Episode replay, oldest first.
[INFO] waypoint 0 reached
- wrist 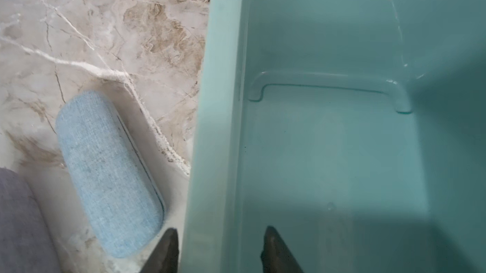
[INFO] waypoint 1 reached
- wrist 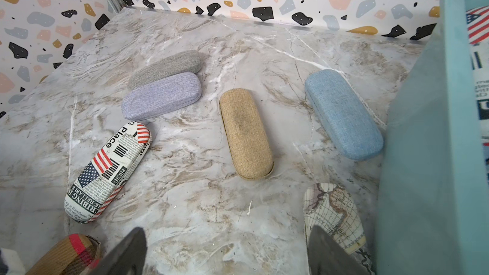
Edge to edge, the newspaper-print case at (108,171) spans 6 centimetres.
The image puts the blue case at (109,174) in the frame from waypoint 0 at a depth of 21 centimetres.
